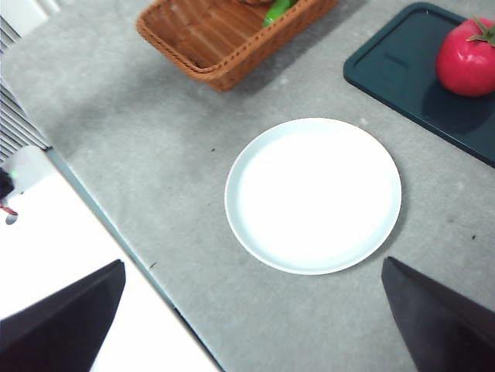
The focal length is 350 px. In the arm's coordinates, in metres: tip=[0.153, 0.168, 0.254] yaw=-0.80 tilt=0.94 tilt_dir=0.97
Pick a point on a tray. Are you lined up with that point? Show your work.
Tray: at (402, 70)
Going straight down, the gripper lands at: (318, 349)
Offset right in the picture ≈ 0.131 m
Offset up in the picture ≈ 0.312 m
Picture right, in the arm's axes = (cos(yaw), sin(yaw)) = (cos(-0.80), sin(-0.80)) = (0.697, -0.717)
Picture up, in the arm's axes = (-sin(yaw), cos(yaw)) = (0.717, 0.697)
Move = offset right × picture right + offset up × picture up = 0.131 × (0.697, -0.717) + 0.312 × (0.717, 0.697) = (0.315, 0.124) m
Target = tip + move = (0.153, 0.168) + (0.315, 0.124) = (0.468, 0.292) m
Distance to move = √(0.315² + 0.124²) = 0.339 m
Lined up (within 0.02 m)? 0.339 ≥ 0.02, so no
